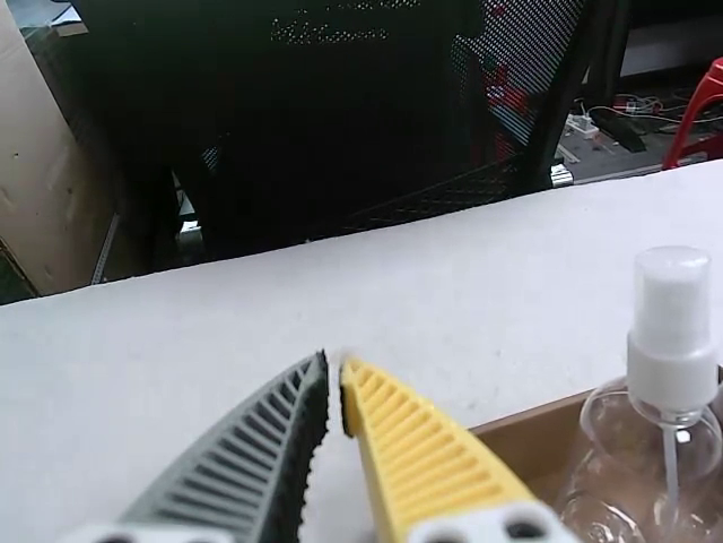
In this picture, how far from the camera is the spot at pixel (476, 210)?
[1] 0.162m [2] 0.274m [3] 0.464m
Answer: [3]
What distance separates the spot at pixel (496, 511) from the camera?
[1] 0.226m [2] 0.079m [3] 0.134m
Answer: [2]
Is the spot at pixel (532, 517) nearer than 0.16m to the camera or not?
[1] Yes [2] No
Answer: [1]
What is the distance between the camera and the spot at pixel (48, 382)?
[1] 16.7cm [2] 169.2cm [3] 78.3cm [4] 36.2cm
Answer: [4]
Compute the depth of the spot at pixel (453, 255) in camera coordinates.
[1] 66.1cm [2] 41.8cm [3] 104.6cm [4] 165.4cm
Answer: [2]
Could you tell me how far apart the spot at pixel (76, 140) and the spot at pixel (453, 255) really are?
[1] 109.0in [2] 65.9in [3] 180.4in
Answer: [2]
